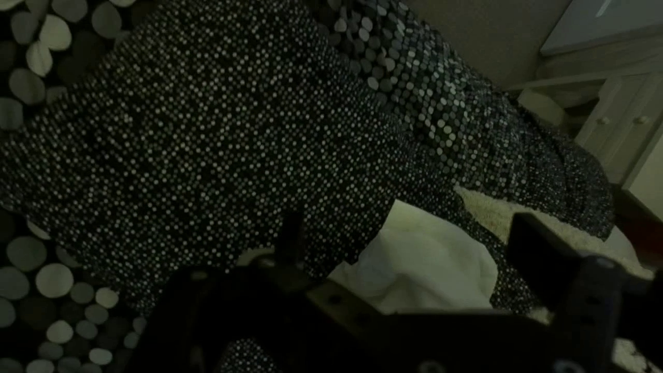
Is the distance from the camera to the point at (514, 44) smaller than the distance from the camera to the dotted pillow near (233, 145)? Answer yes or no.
no
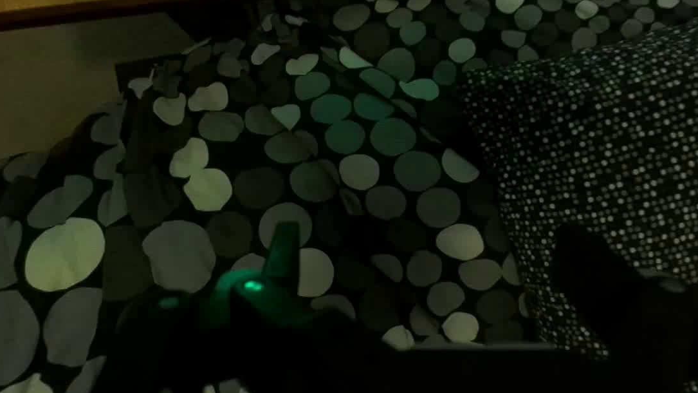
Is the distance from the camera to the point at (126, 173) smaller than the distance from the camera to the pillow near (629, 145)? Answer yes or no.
no
